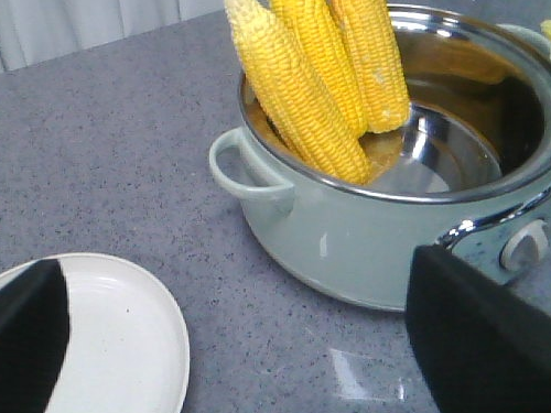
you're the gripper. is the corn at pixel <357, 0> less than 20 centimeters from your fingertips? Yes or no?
No
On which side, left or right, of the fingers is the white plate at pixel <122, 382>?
Hmm, left.
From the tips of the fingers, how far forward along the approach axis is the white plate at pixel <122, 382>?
Estimated 19.5 centimeters.
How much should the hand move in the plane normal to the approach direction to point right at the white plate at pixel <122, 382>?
The gripper should go 7.8 centimeters to the left and 21.9 centimeters down.
